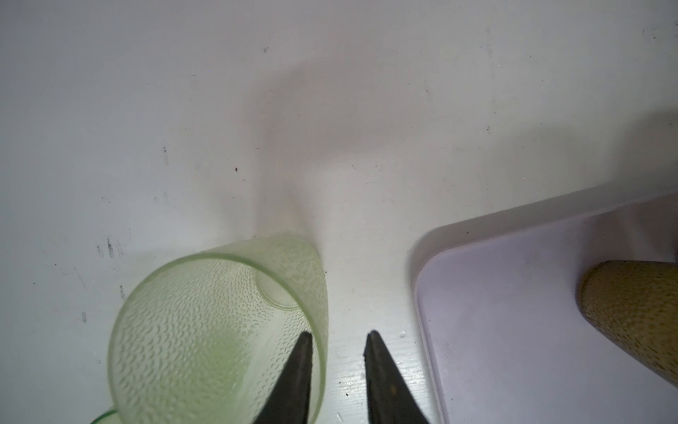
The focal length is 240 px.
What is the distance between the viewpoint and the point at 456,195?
7.43 inches

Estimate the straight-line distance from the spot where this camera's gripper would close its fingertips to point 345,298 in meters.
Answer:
0.102

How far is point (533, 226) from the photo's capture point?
18.4 centimetres

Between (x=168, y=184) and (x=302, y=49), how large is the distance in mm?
151

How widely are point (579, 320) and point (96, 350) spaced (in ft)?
1.295

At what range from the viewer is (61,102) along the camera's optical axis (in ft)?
0.657

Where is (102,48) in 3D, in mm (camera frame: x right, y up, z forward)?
(-197, 123, 199)

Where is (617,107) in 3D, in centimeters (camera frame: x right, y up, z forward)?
(21.6, 7.1, 18.4)

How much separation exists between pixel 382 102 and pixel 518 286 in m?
0.171

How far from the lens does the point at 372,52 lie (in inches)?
7.50

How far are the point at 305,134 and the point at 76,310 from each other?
240mm

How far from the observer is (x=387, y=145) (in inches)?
7.51

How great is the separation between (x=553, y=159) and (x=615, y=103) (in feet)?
0.200

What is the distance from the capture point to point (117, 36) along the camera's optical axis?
0.198m

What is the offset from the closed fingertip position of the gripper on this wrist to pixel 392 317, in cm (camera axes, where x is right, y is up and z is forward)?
(4.5, -3.3, 9.9)

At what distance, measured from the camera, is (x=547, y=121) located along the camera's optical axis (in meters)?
0.186

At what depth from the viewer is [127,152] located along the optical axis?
0.199 m

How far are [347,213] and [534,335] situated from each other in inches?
6.73

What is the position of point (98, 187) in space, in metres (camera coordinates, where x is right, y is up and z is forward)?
(-0.201, 0.014, 0.200)

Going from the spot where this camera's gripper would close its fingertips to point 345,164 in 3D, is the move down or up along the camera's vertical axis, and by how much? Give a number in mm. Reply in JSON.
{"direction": "up", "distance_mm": 82}

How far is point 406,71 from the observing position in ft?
0.622

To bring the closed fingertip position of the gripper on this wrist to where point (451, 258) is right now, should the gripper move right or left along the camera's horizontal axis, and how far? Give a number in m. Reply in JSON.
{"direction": "right", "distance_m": 0.090}
